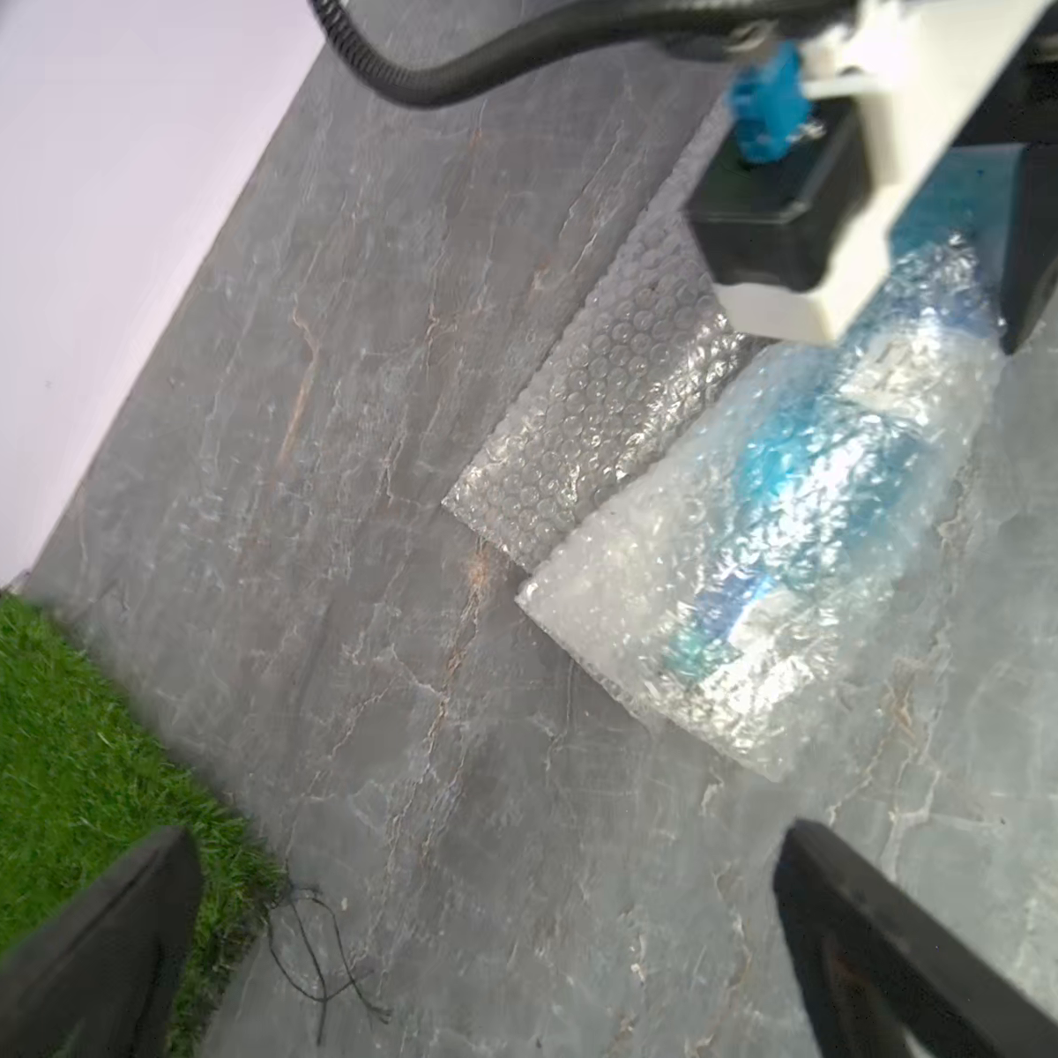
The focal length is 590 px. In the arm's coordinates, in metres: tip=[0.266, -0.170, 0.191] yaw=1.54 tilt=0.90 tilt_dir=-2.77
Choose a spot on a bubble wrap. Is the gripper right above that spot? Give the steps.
Bubble wrap: at (647, 354)
Going straight down, the gripper lands at: (662, 787)
Gap right in the image ≈ 0.013 m (as if seen from straight overhead; perspective puts the point's pixel left of the landing spot)
Gap up in the image ≈ 0.186 m
Image right, in the arm's axes = (cos(yaw), sin(yaw)) = (cos(1.54), sin(1.54)) = (0.031, 1.000)
Image up, in the arm's axes = (-sin(yaw), cos(yaw)) = (-1.000, 0.031)
Move = gap right × image right + gap up × image up = 0.013 × (0.031, 1.000) + 0.186 × (-1.000, 0.031) = (-0.186, 0.019) m
Target = tip + move = (0.266, -0.170) + (-0.186, 0.019) = (0.080, -0.151) m
Length of the move = √((-0.186)² + 0.019²) = 0.187 m
Lined up (within 0.02 m)? 0.187 ≥ 0.02, so no
